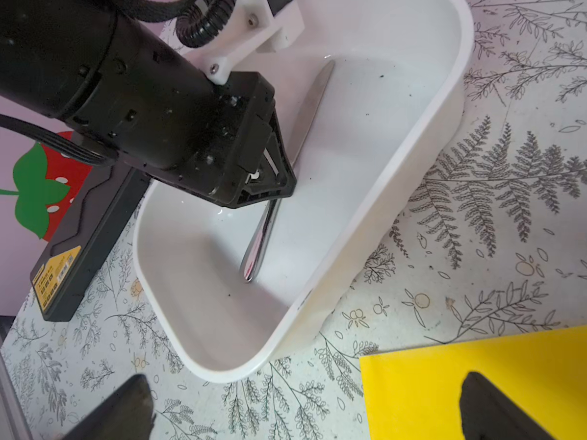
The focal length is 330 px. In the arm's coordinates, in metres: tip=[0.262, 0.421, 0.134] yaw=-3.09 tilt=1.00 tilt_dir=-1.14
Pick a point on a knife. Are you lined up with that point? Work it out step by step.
Knife: at (250, 263)
Going straight down, the gripper lands at: (406, 380)
Error right in the image ~ -0.113 m
Error up in the image ~ 0.078 m
Image right, in the arm's axes = (cos(yaw), sin(yaw)) = (cos(-3.09), sin(-3.09)) = (-0.999, -0.052)
Image up, in the arm's axes = (-sin(yaw), cos(yaw)) = (0.052, -0.999)
Move = error right * image right + error up * image up = -0.113 * (-0.999, -0.052) + 0.078 * (0.052, -0.999) = (0.117, -0.072) m
New position = tip + move = (0.262, 0.421) + (0.117, -0.072) = (0.379, 0.349) m
Distance to move = sqrt(0.117**2 + (-0.072)**2) = 0.137 m
Lined up (within 0.02 m)? 0.137 >= 0.02, so no
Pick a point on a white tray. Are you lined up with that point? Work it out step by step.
White tray: at (388, 22)
Going straight down, the gripper lands at: (406, 380)
Error right in the image ~ 0.027 m (as if seen from straight overhead; perspective puts the point's pixel left of the landing spot)
Error up in the image ~ 0.206 m
Image right, in the arm's axes = (cos(yaw), sin(yaw)) = (cos(-3.09), sin(-3.09)) = (-0.999, -0.052)
Image up, in the arm's axes = (-sin(yaw), cos(yaw)) = (0.052, -0.999)
Move = error right * image right + error up * image up = 0.027 * (-0.999, -0.052) + 0.206 * (0.052, -0.999) = (-0.016, -0.207) m
New position = tip + move = (0.262, 0.421) + (-0.016, -0.207) = (0.246, 0.214) m
Distance to move = sqrt((-0.016)**2 + (-0.207)**2) = 0.208 m
Lined up (within 0.02 m)? 0.208 >= 0.02, so no
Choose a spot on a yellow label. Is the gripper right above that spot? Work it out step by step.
Yellow label: at (51, 273)
Going straight down, the gripper lands at: (406, 380)
Error right in the image ~ -0.384 m
Error up in the image ~ 0.101 m
Image right, in the arm's axes = (cos(yaw), sin(yaw)) = (cos(-3.09), sin(-3.09)) = (-0.999, -0.052)
Image up, in the arm's axes = (-sin(yaw), cos(yaw)) = (0.052, -0.999)
Move = error right * image right + error up * image up = -0.384 * (-0.999, -0.052) + 0.101 * (0.052, -0.999) = (0.389, -0.081) m
New position = tip + move = (0.262, 0.421) + (0.389, -0.081) = (0.651, 0.340) m
Distance to move = sqrt(0.389**2 + (-0.081)**2) = 0.397 m
Lined up (within 0.02 m)? 0.397 >= 0.02, so no
